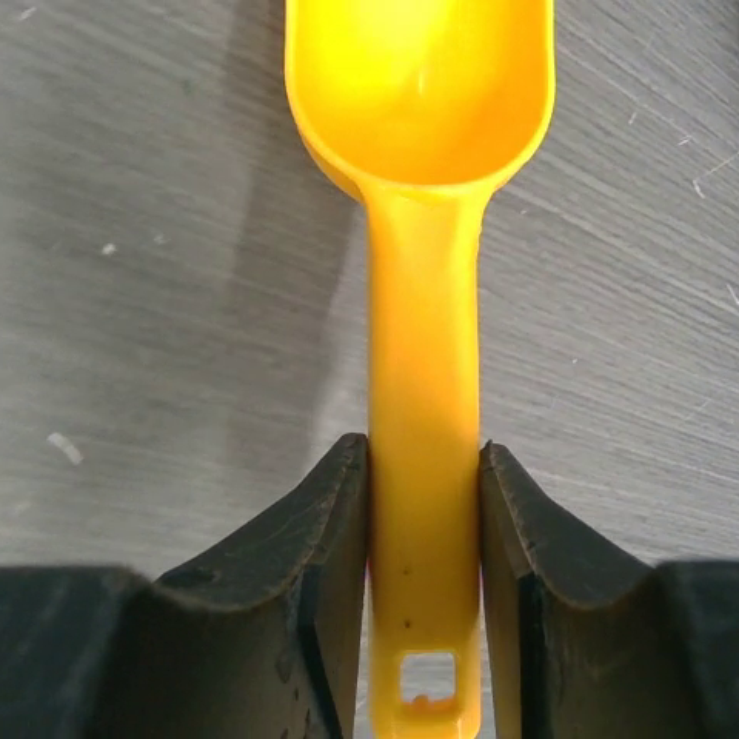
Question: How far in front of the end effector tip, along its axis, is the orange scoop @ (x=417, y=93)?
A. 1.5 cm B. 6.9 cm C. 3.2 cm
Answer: B. 6.9 cm

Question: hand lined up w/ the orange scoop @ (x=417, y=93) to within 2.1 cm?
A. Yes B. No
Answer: B. No

